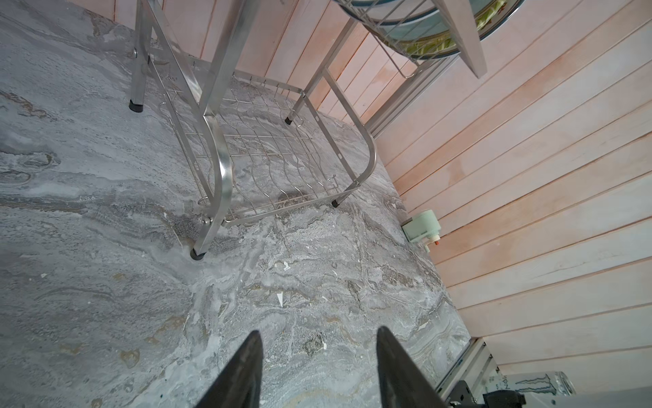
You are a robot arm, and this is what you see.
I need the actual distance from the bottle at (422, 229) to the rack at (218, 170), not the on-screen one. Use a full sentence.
Measured in 3D, the distance from the bottle at (422, 229) to the rack at (218, 170) is 57.5 centimeters.
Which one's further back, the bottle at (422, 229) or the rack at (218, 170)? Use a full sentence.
Of the bottle at (422, 229) and the rack at (218, 170), the one sitting further away is the bottle.
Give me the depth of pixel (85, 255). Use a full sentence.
The distance between the lens and pixel (85, 255) is 22.7 centimeters.
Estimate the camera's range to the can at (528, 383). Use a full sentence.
Looking through the camera, the can at (528, 383) is about 48.2 centimeters away.
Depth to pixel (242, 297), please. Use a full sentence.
The distance between the camera and pixel (242, 297) comes out to 30.0 centimeters.
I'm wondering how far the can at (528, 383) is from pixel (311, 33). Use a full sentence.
A straight line from pixel (311, 33) to the can at (528, 383) would be 87.5 centimeters long.
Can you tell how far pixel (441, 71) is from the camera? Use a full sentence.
Looking through the camera, pixel (441, 71) is about 74.9 centimeters away.
